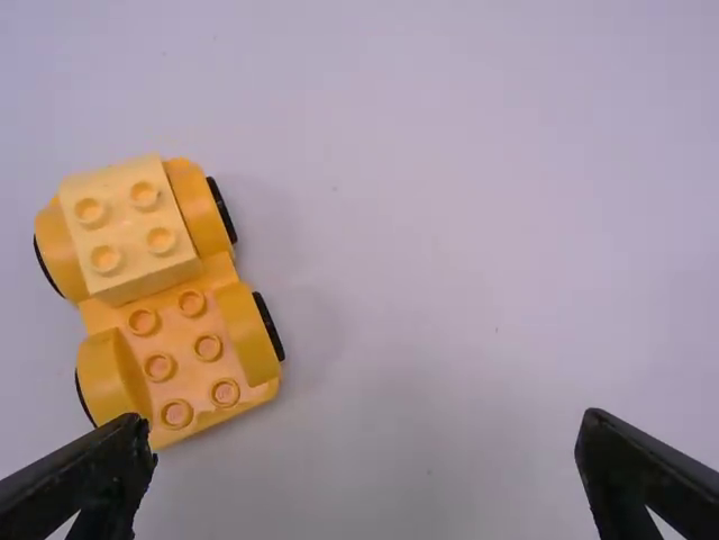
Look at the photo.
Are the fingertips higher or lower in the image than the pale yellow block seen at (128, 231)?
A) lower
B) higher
A

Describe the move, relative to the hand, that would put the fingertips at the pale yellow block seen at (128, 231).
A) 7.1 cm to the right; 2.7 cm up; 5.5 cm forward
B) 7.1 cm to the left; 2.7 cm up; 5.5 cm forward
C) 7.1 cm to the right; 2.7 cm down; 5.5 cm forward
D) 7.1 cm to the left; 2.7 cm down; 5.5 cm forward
B

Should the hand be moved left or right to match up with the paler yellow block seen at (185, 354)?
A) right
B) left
B

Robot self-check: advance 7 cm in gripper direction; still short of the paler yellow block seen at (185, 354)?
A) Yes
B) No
B

